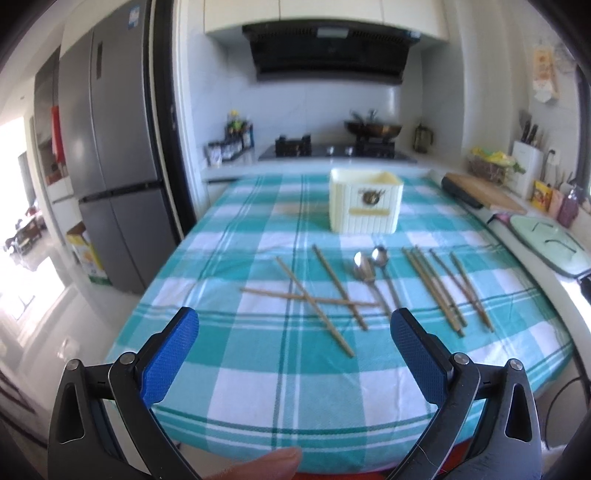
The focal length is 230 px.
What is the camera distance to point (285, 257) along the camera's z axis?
0.460 m

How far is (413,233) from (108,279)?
1982mm

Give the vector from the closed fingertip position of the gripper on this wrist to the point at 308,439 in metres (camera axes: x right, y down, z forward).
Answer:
(0.016, 0.172, 0.044)

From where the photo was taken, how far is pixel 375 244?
0.485 metres

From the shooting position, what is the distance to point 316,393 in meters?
0.225

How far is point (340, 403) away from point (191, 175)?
95.1cm

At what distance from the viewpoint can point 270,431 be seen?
185 mm

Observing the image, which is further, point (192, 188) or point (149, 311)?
point (192, 188)

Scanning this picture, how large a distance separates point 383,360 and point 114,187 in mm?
1340

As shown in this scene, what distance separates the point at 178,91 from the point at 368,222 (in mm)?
852

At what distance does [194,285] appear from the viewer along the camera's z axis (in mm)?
394

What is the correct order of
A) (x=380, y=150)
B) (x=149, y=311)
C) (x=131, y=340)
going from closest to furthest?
(x=131, y=340) < (x=149, y=311) < (x=380, y=150)

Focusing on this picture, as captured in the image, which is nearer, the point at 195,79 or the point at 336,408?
the point at 336,408

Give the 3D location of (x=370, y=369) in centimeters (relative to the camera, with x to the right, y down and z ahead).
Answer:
(9.7, 15.7, 24.6)

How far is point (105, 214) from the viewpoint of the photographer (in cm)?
101.0

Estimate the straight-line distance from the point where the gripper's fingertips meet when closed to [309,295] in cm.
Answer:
24.2

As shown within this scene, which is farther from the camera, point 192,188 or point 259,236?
point 192,188

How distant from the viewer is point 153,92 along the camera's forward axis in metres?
0.651

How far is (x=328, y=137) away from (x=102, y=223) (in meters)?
1.548

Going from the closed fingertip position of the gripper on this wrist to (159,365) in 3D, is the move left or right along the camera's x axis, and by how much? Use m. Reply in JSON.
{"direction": "left", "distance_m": 0.051}

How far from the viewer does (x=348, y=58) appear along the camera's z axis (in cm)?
93.5

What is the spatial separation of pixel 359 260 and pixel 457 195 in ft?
1.849

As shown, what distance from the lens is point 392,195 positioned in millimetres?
459

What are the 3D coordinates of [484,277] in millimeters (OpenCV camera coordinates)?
(408, 71, 356)

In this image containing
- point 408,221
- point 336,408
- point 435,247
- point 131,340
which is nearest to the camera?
point 336,408

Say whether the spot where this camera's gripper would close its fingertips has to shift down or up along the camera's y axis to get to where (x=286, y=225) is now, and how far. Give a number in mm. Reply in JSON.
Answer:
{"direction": "up", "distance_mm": 83}

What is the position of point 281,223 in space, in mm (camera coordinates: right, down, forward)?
(-30, -54, 581)
